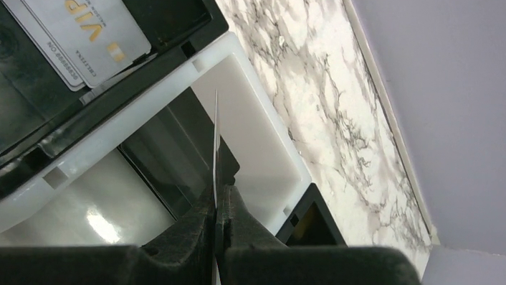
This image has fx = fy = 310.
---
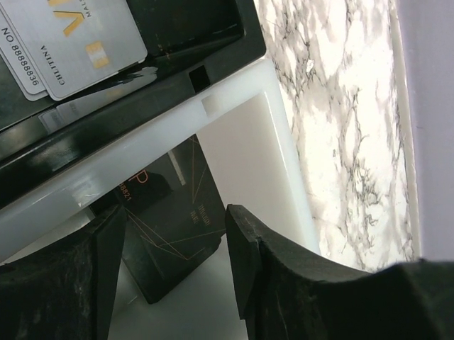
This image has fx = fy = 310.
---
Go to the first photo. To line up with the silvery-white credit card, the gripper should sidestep left.
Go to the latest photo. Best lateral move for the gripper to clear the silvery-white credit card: right.
